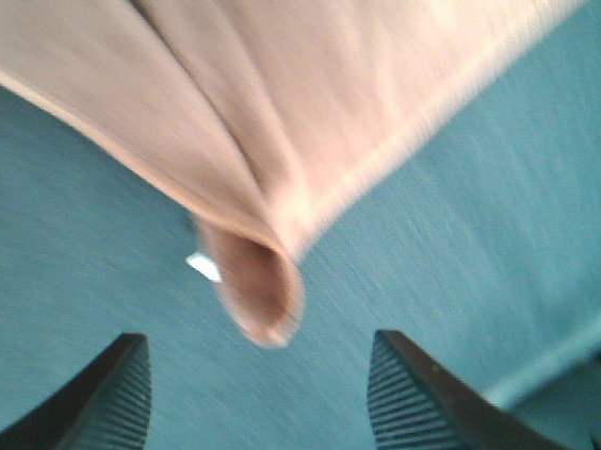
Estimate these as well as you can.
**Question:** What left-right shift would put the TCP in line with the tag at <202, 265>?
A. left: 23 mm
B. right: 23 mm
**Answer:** A. left: 23 mm

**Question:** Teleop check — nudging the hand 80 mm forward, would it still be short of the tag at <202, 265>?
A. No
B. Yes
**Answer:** B. Yes

